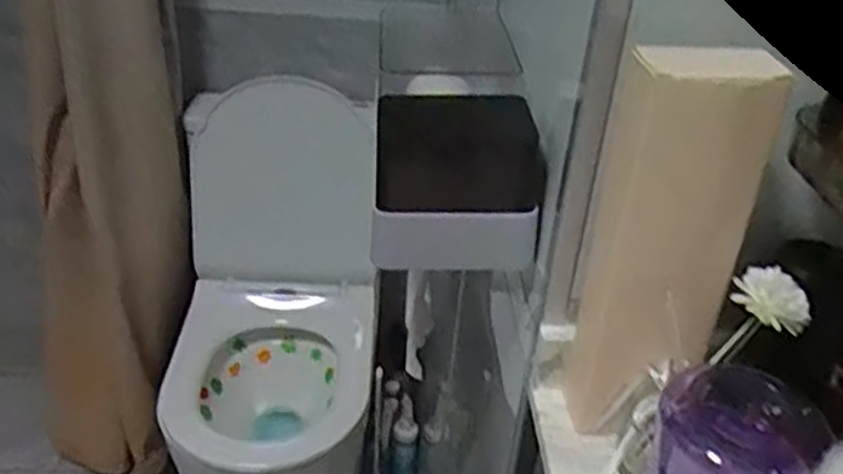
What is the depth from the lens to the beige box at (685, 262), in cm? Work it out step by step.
Edges: (716, 46), (590, 434)
Real size parallel to the image plane ≈ 26.4 cm
Size in pixels = √((716 - 590)² + (434 - 46)²) = 408 px
Focal length ≈ 790 px
Distance = focal length · real size / size in pixels = 790 · 26.4 / 408 = 51.1 cm
